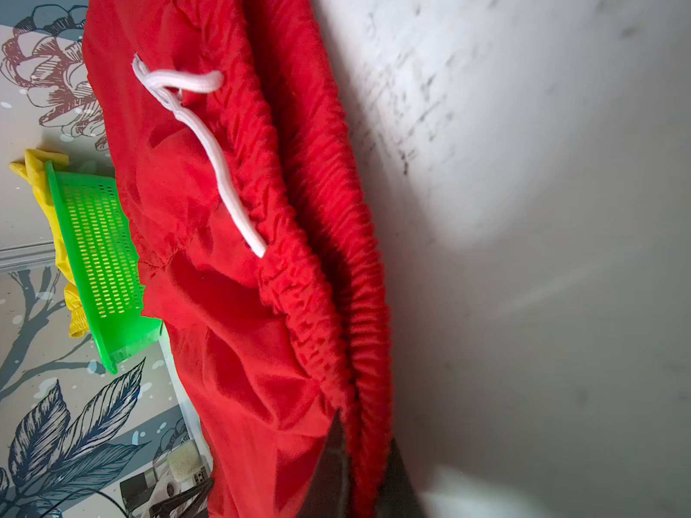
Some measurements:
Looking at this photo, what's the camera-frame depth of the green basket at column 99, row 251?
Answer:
0.540 metres
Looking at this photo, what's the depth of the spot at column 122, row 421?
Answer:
0.733 metres
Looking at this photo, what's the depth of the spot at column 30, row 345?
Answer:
0.712 metres
